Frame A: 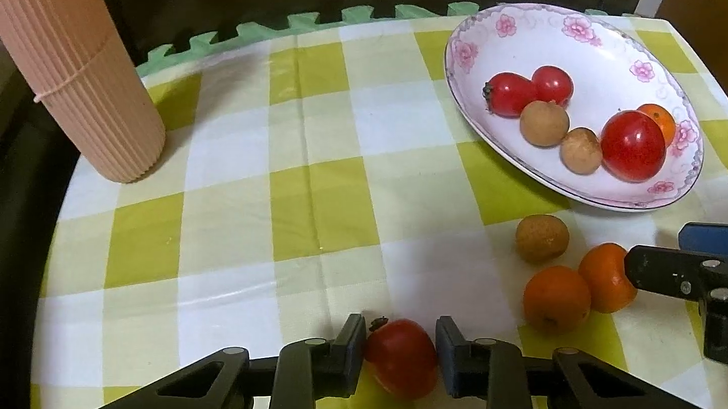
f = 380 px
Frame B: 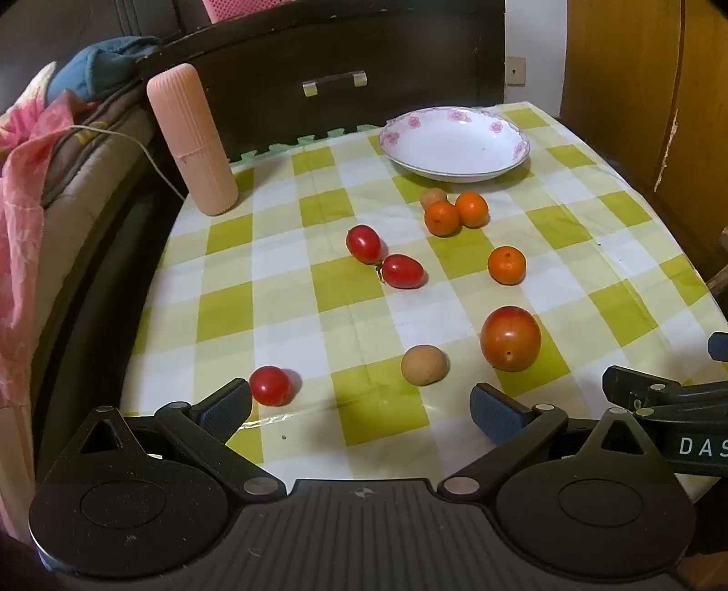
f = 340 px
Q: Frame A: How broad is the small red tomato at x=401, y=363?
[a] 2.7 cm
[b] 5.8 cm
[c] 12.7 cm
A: [a] 2.7 cm
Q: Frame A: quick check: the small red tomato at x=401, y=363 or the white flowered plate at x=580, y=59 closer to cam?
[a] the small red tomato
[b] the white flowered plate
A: [a] the small red tomato
